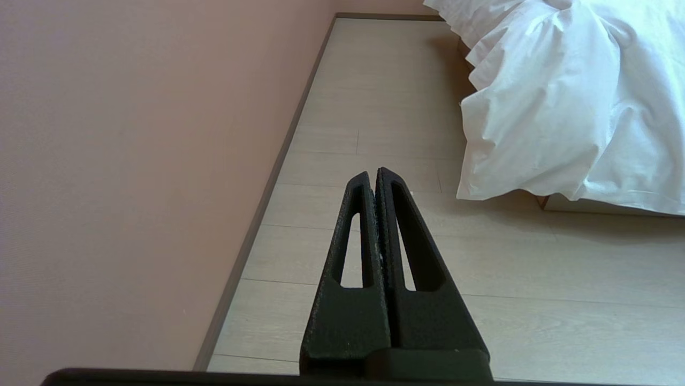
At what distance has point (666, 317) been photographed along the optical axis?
794 mm

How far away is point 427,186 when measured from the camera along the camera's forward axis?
115.7cm

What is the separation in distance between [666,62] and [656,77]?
0.098ft

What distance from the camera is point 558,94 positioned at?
0.72 metres

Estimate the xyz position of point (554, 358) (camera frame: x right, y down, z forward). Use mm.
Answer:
(437, 335, 721)

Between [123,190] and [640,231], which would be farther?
[640,231]

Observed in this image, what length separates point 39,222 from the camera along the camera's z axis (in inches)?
12.72

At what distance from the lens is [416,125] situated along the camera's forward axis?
146.1 centimetres

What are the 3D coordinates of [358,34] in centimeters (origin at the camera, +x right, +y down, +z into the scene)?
(10.5, -111.9, 241.2)

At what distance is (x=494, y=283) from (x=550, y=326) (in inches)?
5.69

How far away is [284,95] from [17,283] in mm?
1051

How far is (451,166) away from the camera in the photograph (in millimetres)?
1242

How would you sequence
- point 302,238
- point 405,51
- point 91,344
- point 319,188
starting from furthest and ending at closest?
point 405,51 > point 319,188 > point 302,238 > point 91,344

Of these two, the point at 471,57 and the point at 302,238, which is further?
the point at 302,238

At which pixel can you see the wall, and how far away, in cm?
(134,161), 45.6 cm

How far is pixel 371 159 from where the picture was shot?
1.27 m

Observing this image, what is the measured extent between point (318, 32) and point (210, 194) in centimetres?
147.2

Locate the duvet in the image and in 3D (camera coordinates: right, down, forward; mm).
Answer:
(561, 97), at (453, -206, 724)

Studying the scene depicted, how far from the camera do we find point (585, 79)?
2.332ft
